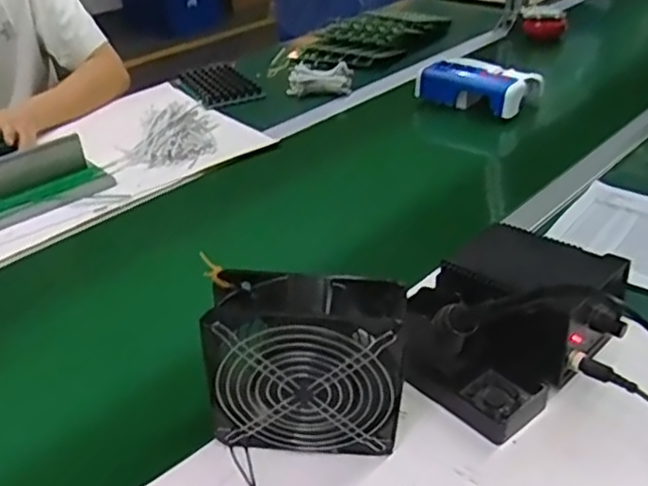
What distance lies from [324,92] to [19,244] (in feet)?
1.99

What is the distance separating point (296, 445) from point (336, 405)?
6.0 cm

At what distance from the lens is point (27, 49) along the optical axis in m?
1.21

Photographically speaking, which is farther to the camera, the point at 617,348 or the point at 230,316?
the point at 617,348

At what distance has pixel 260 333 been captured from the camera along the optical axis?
0.47 m

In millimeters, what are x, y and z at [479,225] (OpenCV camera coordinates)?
(303, -32, 1299)

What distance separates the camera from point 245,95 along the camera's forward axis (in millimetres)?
1200

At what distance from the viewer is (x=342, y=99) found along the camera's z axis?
1.20m

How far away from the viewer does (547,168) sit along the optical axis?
1.19 metres

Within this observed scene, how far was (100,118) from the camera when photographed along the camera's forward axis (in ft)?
3.54

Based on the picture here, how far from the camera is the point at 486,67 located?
1.14 metres

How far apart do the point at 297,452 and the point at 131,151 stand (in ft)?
2.07

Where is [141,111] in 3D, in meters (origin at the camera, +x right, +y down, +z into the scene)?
(-0.302, -0.215, 1.099)

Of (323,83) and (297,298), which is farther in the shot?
(323,83)

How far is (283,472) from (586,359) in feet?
0.91

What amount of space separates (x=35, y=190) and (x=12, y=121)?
0.529ft

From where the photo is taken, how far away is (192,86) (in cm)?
123.6

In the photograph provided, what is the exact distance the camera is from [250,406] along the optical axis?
51.3 cm

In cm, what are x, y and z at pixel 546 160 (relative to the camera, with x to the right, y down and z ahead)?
(39.2, -14.3, 118.5)

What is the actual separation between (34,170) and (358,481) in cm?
66.1

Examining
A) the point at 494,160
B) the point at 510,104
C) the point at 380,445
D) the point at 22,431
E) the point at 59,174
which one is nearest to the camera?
the point at 380,445

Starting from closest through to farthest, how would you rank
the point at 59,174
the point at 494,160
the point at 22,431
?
the point at 22,431 → the point at 59,174 → the point at 494,160

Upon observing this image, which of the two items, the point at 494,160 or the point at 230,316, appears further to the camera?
the point at 494,160
